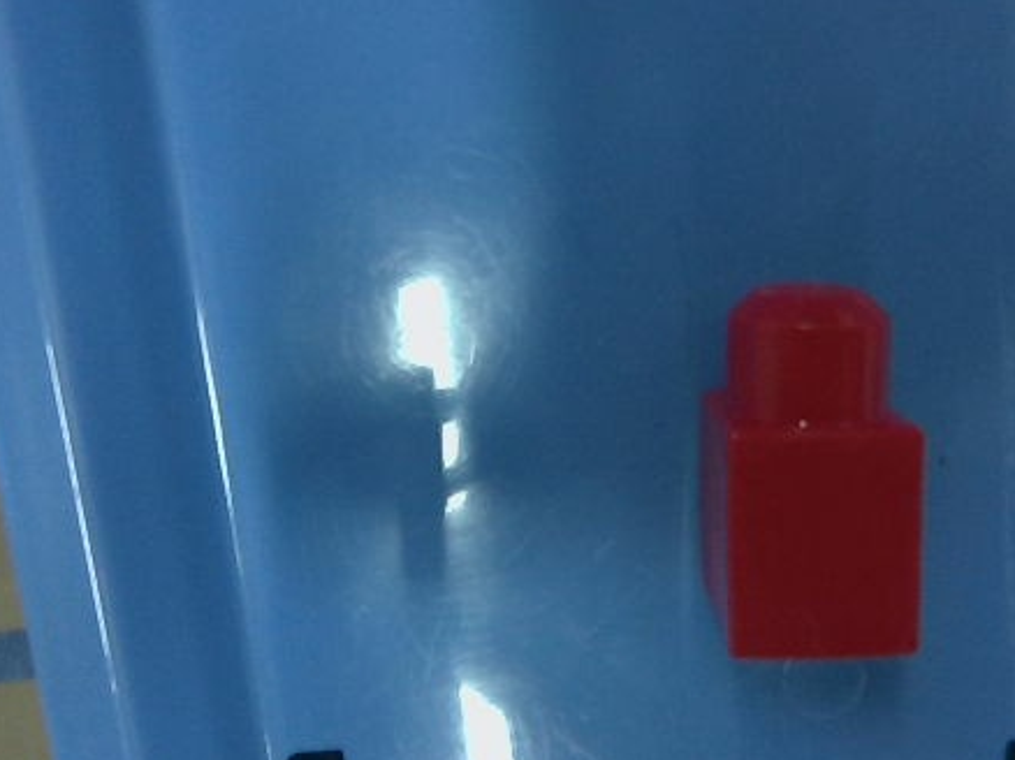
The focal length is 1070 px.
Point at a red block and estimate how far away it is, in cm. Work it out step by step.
Location: (814, 473)
Endpoints: (813, 286), (813, 656)
Span in pixels = 656 - 286 = 370 px
Real span ≈ 6.0 cm
Depth = focal length * real span / span in pixels = 1070 * 6.0 / 370 = 17.4 cm
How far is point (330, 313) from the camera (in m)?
0.187
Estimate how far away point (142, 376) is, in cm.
17.6
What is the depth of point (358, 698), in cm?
20.1
